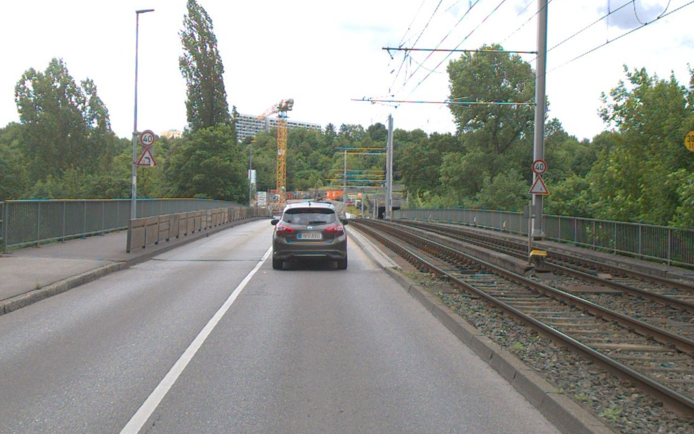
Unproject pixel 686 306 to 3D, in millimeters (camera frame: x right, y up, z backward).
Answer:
(5457, -1376, -14436)

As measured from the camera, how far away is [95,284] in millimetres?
16552

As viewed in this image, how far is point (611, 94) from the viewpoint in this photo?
29.7 metres

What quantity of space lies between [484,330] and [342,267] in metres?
10.2

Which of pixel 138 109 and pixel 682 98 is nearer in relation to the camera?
pixel 682 98

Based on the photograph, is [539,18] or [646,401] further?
[539,18]

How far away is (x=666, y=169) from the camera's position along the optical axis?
88.8 ft

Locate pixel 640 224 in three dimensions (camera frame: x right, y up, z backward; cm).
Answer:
(858, -21, -2615)

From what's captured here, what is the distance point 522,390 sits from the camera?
7661mm

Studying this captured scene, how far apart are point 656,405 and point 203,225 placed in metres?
31.6

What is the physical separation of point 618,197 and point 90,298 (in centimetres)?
1919

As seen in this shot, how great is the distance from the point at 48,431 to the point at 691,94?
81.5 feet

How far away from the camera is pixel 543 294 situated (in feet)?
54.4

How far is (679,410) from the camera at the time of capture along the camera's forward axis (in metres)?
7.29

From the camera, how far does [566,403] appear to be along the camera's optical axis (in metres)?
6.56

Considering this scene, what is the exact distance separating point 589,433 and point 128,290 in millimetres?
11146

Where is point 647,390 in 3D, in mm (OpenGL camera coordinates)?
(2668, -1475, -7987)

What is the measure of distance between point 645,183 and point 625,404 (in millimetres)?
22761

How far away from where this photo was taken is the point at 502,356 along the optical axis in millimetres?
8709

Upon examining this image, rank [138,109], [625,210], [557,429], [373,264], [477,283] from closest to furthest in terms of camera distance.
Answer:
[557,429], [477,283], [373,264], [625,210], [138,109]

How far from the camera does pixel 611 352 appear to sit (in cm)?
1043

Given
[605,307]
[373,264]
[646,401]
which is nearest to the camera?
[646,401]

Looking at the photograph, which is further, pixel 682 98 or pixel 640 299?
pixel 682 98
